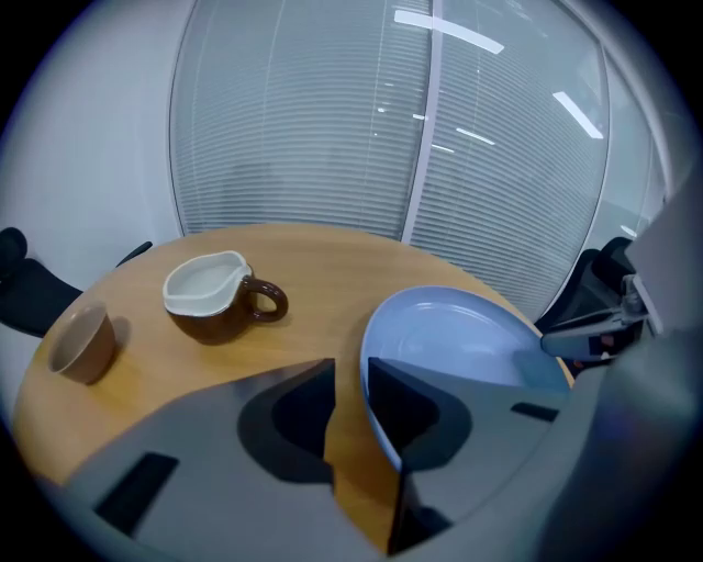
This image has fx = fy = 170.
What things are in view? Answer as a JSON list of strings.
["table", "plate", "brown mug-like vessel with a white top", "small brown cup", "black chairs", "glass panels with blinds", "gripper"]

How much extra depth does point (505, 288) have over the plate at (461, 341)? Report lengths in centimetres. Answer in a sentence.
Point (505, 288) is 47.0 cm farther back.

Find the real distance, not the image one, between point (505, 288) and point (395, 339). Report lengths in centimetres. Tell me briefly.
About 85.6 cm, straight-line.

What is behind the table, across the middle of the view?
Glass panels with horizontal blinds are behind the table.

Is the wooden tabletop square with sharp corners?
No, the tabletop has a rounded edge.

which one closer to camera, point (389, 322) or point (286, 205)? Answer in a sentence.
Point (389, 322) is closer to the camera.

